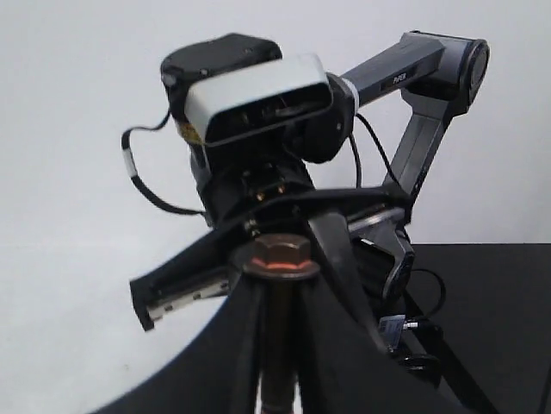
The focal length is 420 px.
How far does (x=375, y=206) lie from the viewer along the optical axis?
24.7 centimetres

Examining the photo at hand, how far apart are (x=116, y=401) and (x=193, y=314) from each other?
24.70 inches

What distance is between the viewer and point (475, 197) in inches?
37.79

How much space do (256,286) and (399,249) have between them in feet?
1.505

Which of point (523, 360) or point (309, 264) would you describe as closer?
point (309, 264)

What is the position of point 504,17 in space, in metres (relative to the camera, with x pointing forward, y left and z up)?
(0.793, -0.423, 0.315)

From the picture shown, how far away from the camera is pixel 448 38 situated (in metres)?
0.497

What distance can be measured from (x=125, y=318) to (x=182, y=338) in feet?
0.312

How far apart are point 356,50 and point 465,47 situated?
0.961ft

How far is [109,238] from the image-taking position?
0.799 m

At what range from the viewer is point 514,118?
893mm

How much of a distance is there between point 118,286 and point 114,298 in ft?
0.101

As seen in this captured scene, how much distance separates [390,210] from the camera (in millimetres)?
249

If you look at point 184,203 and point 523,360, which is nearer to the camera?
point 523,360

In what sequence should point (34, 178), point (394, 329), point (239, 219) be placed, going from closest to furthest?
point (239, 219) → point (394, 329) → point (34, 178)

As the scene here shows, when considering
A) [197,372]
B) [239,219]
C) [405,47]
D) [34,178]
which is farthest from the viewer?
[34,178]

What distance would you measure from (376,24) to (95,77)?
47.6 cm

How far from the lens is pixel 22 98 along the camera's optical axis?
0.670 m

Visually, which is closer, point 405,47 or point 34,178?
point 405,47

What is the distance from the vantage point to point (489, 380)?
23.76 inches

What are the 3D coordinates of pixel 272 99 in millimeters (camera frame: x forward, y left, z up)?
(214, 2, 45)

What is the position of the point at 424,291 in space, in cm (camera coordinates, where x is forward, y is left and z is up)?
(78.4, -27.3, -18.8)

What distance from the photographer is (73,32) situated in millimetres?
646
